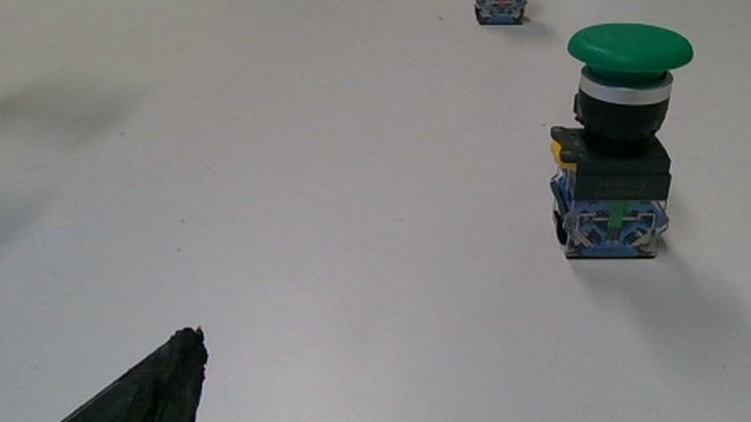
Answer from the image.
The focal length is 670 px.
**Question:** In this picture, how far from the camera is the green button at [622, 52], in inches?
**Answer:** 8.0 in.

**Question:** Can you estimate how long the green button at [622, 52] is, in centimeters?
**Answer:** 3.6 cm.

